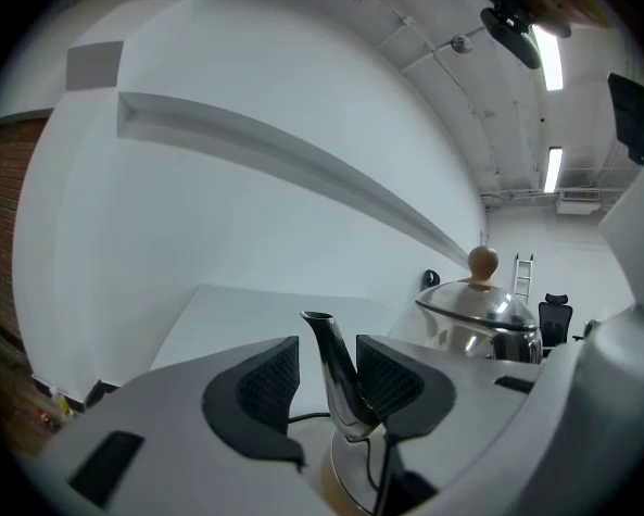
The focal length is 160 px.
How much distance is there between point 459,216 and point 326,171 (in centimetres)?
199.2

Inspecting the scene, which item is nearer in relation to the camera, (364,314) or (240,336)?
(240,336)

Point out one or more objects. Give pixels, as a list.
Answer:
- thin curved steel spout (335, 370)

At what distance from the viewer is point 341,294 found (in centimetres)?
103.6

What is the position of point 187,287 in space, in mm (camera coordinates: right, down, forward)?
(-599, 130, 613)

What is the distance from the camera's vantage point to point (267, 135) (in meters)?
0.65

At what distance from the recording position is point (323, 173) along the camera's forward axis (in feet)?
2.93

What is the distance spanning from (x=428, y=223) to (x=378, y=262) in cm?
67.2

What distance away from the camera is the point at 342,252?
101.0cm

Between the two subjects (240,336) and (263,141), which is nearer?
(240,336)

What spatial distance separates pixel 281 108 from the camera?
23.33 inches

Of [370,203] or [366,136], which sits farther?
[370,203]

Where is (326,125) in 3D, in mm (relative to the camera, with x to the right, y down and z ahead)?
(16, -685, 712)

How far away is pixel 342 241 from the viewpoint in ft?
3.29

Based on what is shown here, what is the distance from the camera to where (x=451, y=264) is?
1986 mm

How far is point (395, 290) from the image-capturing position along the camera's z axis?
1.32 metres

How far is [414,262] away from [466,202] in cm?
166.0

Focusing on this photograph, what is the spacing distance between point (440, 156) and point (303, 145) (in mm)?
1673
